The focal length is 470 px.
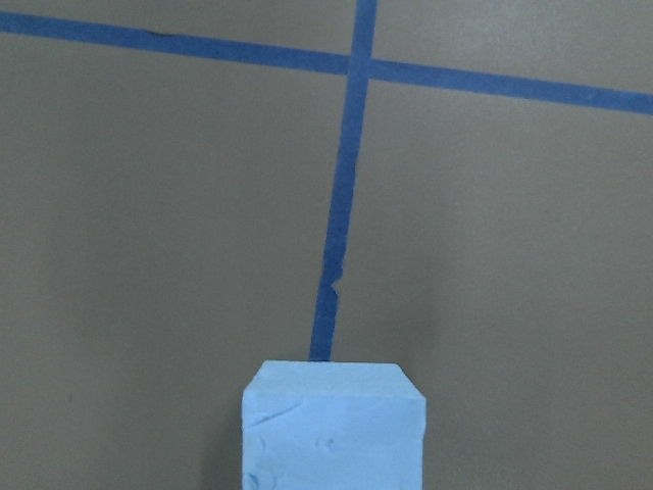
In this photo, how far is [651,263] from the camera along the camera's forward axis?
0.21m

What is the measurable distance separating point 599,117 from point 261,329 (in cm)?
18.4

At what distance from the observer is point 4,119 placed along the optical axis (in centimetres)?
21.8

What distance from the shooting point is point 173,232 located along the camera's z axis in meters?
0.21

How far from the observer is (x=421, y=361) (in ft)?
0.69

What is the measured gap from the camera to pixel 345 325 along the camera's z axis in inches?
8.35

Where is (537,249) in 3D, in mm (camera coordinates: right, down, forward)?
(96, 3, 215)

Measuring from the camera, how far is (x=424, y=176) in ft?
0.71

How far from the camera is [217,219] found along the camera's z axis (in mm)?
215

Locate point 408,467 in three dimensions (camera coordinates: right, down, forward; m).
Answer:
(0.025, 0.069, 0.146)

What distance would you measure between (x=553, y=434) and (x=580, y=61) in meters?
0.17

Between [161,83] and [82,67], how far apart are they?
38 millimetres

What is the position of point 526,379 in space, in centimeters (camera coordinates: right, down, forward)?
(9.0, 6.1, 21.1)

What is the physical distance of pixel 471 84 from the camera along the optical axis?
0.22m

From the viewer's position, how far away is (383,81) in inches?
8.66

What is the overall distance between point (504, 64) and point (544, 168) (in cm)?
5.2

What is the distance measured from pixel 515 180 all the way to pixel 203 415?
17.7 cm

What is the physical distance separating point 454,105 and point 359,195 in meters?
0.06
